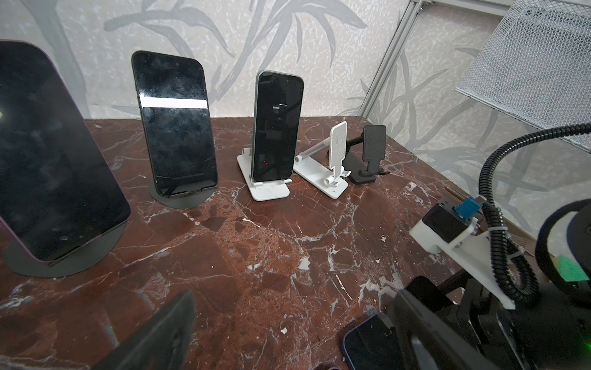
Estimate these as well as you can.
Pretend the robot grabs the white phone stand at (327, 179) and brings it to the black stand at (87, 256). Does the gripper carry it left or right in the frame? left
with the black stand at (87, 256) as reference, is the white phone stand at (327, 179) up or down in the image up
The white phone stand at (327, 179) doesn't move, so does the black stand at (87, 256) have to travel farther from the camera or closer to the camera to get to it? farther
